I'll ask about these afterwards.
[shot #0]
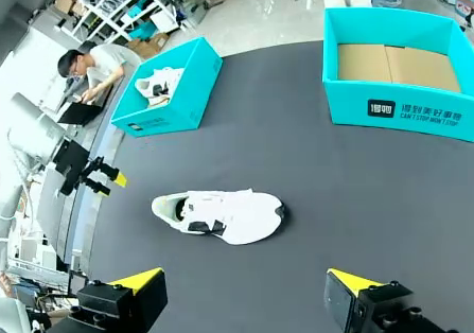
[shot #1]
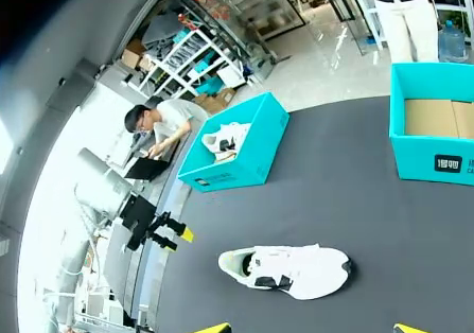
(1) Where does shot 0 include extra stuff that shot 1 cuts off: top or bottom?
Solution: bottom
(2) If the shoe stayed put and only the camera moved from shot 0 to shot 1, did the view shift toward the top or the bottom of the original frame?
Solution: the top
